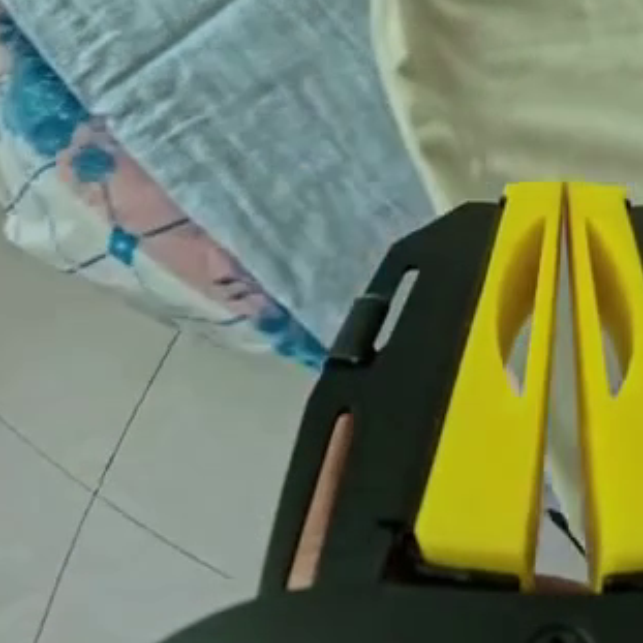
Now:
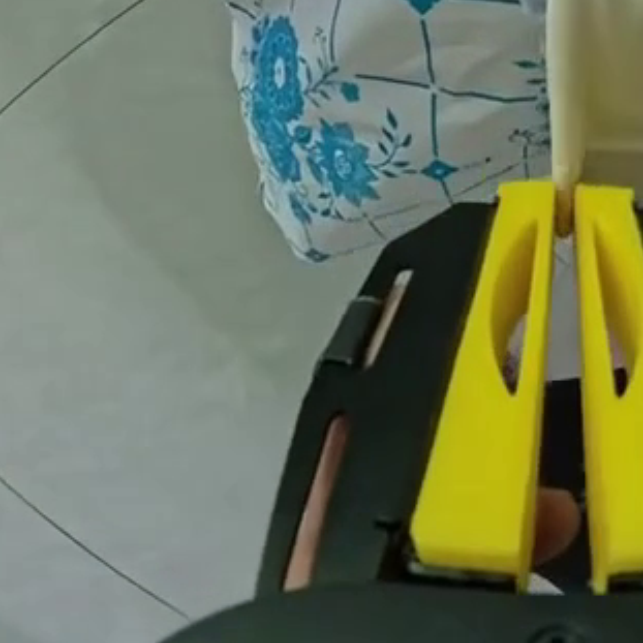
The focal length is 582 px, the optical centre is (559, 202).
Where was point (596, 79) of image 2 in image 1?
hidden
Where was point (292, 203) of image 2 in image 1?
hidden
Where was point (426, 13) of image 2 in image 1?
hidden
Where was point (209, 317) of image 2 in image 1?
hidden
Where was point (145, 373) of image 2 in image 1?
hidden
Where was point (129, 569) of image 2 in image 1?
out of view
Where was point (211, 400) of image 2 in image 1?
hidden
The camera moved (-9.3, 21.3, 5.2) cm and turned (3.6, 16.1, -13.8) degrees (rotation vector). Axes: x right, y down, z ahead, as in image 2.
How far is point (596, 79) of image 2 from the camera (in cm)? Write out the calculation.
In image 1: hidden, so can't triangulate
Depth ~ 17.5 cm
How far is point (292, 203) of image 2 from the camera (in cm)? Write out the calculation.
In image 1: hidden, so can't triangulate
Depth ~ 32.5 cm
